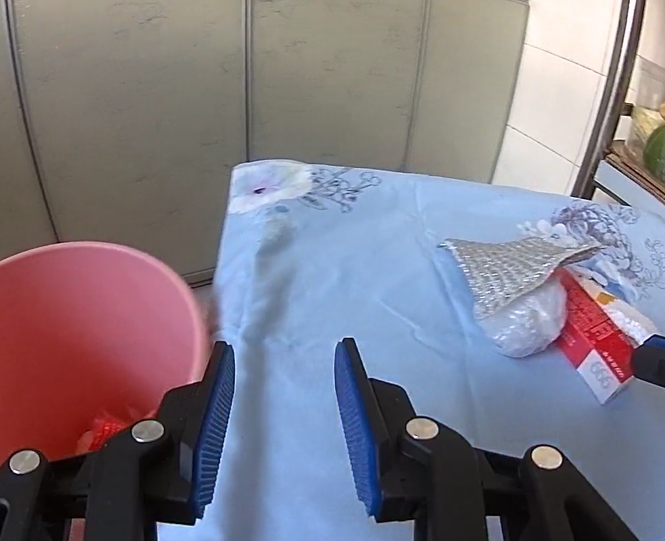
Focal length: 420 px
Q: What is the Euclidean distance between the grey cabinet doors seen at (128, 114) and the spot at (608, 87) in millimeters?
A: 757
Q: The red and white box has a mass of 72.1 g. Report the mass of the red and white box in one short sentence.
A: The red and white box has a mass of 72.1 g.
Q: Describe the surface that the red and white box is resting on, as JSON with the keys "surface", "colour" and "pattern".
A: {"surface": "cloth-covered table", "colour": "light blue", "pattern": "floral"}
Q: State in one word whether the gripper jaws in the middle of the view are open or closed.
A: Open
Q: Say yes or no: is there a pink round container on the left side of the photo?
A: Yes, there is.
